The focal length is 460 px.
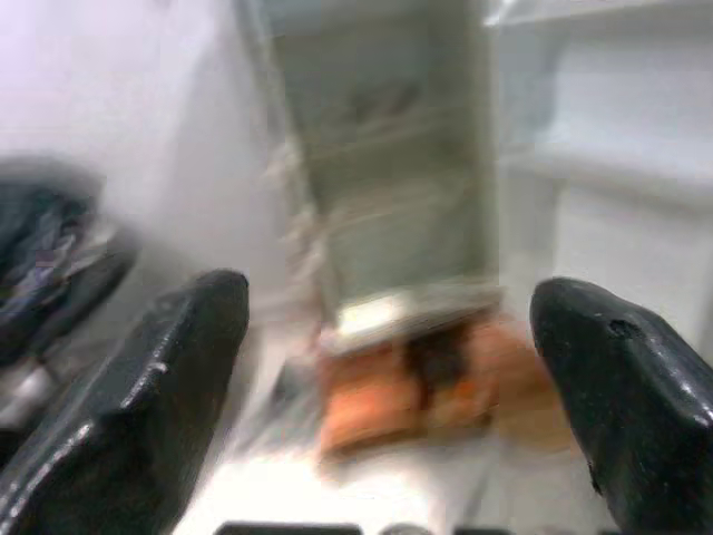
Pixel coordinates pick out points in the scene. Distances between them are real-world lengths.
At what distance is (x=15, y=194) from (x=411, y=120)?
32.46 inches

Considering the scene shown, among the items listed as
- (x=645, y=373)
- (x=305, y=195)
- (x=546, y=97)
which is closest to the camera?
(x=645, y=373)

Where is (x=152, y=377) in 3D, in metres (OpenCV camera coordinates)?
(-0.029, 0.015, 0.062)

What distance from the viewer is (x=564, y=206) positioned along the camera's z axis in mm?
731

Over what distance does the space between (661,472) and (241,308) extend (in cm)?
8.2

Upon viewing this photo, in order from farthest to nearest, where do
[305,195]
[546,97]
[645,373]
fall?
[305,195] > [546,97] > [645,373]

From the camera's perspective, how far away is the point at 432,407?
1015 millimetres

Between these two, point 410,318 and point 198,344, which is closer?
point 198,344

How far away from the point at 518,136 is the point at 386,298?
0.455 metres

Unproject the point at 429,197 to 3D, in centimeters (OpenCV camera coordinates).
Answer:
(13.9, -13.8, 91.5)

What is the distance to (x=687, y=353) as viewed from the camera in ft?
0.216

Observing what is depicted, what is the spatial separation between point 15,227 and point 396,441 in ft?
2.900

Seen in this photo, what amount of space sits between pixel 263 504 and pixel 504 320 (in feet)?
2.038

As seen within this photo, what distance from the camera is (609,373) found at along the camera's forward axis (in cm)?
7.2

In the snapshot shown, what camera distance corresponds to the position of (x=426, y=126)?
92.1cm

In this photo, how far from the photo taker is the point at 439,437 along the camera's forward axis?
93.5cm

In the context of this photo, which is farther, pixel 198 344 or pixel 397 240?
pixel 397 240

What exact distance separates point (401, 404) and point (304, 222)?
449 mm

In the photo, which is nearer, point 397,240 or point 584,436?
point 584,436

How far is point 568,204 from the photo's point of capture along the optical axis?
0.717 meters

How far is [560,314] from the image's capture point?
88 mm

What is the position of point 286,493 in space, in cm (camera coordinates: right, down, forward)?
(-15.0, 46.0, 90.5)

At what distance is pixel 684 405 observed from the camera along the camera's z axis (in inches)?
2.33
